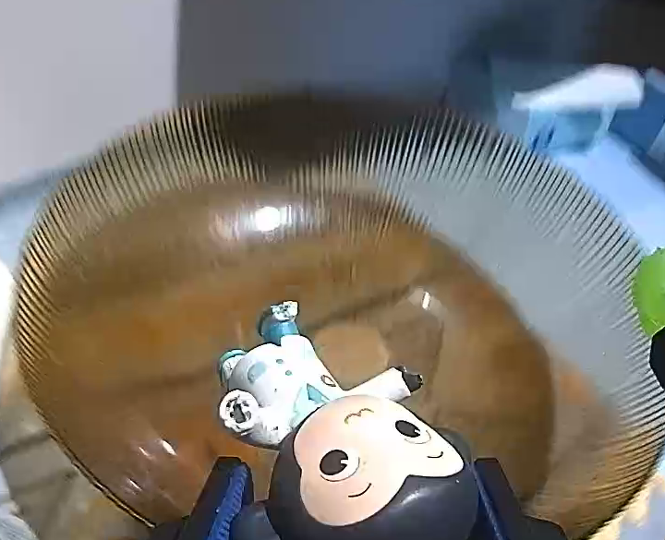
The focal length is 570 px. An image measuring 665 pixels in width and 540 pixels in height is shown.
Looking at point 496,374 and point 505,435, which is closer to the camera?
point 505,435

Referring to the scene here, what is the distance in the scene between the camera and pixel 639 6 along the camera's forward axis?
0.523m

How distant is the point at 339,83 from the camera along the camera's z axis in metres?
0.406

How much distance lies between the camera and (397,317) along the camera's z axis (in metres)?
0.288

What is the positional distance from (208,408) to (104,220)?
3.87 inches

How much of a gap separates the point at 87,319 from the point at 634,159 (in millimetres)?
494

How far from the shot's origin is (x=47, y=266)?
203 millimetres

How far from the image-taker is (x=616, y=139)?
20.32 inches

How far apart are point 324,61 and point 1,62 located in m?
0.218

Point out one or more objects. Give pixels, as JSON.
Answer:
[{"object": "amber ribbed glass bowl", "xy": [174, 282]}]

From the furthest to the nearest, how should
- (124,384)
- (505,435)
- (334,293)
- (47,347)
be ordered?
(334,293) → (505,435) → (124,384) → (47,347)

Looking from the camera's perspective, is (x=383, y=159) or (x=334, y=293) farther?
(x=383, y=159)

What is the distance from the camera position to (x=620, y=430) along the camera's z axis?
0.637 feet

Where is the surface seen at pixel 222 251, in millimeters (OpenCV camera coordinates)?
(-58, -10, 297)

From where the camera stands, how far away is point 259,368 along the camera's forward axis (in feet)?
0.385

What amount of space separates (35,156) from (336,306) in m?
0.204

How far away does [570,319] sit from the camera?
10.62 inches

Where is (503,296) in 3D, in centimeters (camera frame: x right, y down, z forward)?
(9.5, 1.4, 30.7)
